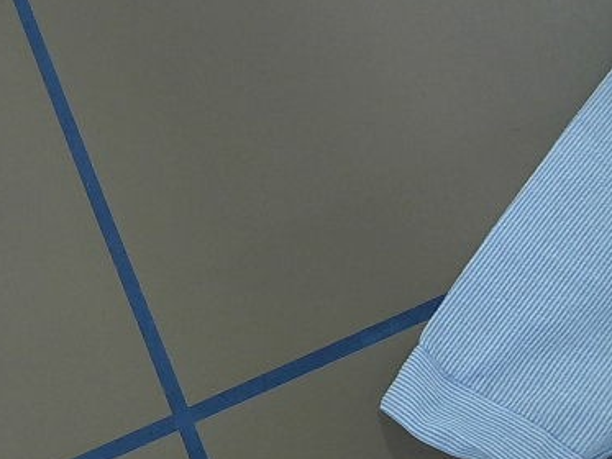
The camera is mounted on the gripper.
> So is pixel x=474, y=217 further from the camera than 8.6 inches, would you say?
yep
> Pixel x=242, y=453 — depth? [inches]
17.2 inches
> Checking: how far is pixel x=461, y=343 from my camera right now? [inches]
17.6 inches
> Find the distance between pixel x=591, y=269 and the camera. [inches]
17.9 inches
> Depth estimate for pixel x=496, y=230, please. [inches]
18.4 inches
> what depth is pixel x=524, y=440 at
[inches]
16.4 inches
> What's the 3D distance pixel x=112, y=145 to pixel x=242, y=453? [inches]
8.5 inches
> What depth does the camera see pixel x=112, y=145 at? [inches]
19.6 inches
